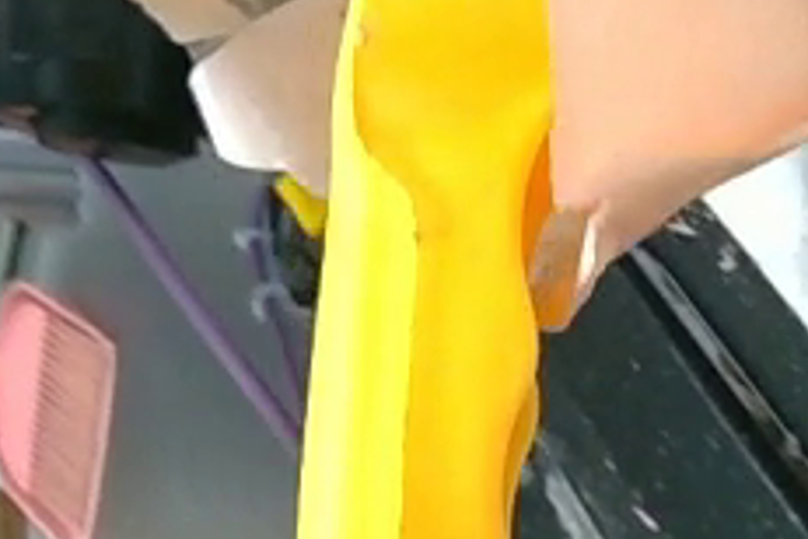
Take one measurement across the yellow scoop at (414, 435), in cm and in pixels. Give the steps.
Physical size ≈ 2.2 cm
Edge pixels: (309, 434), (529, 437)
Size in the image = √((529 − 309)² + (437 − 434)²) = 220 px
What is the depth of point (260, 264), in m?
0.604
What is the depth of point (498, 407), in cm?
13.7
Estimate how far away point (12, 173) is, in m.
0.749
